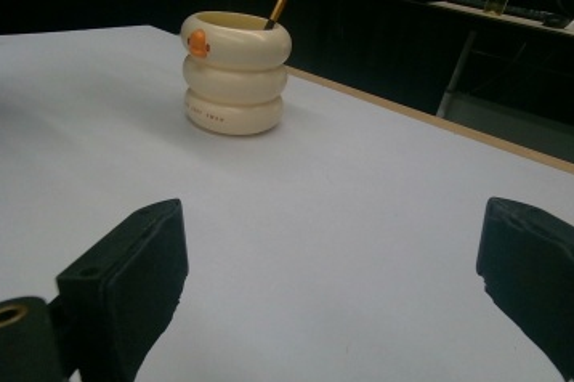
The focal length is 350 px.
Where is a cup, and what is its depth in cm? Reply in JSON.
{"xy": [238, 52], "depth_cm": 29.6}
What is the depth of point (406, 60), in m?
1.644
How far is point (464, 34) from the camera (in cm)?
148.0
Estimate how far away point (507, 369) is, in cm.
17.9
